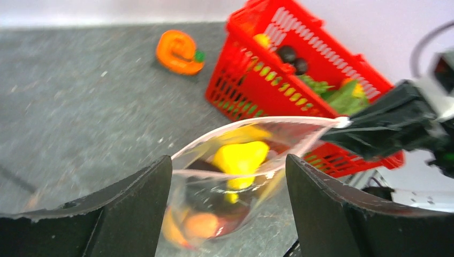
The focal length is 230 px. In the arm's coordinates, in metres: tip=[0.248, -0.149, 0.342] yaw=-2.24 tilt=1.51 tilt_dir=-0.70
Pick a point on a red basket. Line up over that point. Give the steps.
Red basket: at (256, 89)
Going straight down, the gripper lands at: (147, 242)
Error right in the image ~ 0.149 m
Error up in the image ~ 0.289 m
Image right, in the arm's axes = (cos(yaw), sin(yaw)) = (cos(-2.24), sin(-2.24)) = (-0.620, -0.784)
Image up, in the arm's axes = (-sin(yaw), cos(yaw)) = (0.784, -0.620)
Move = error right * image right + error up * image up = 0.149 * (-0.620, -0.784) + 0.289 * (0.784, -0.620) = (0.134, -0.296) m
Target = tip + move = (0.248, -0.149) + (0.134, -0.296) = (0.382, -0.445) m
Length of the move = sqrt(0.134**2 + (-0.296)**2) = 0.325 m
Already lined up (within 0.02 m)? 0.325 >= 0.02, so no
